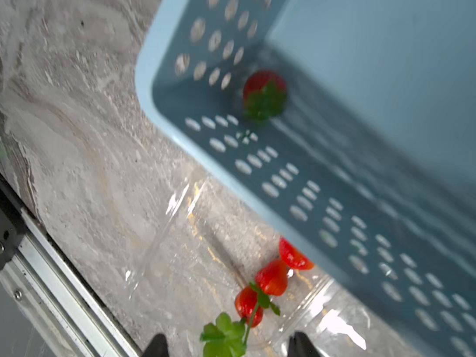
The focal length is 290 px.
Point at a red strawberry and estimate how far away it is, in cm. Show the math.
Pixel: (266, 92)
Endpoints: (243, 97), (287, 94)
Apparent size = sqrt((287 - 243)**2 + (97 - 94)**2) = 44 px
Real size ~ 2.5 cm
Distance from the camera = focal length * real size / apparent size = 290 * 2.5 / 44 = 16.5 cm
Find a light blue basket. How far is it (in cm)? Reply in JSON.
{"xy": [456, 164], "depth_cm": 15.9}
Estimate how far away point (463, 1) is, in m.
0.146
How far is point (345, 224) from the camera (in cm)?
14.3
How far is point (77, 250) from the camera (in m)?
0.271
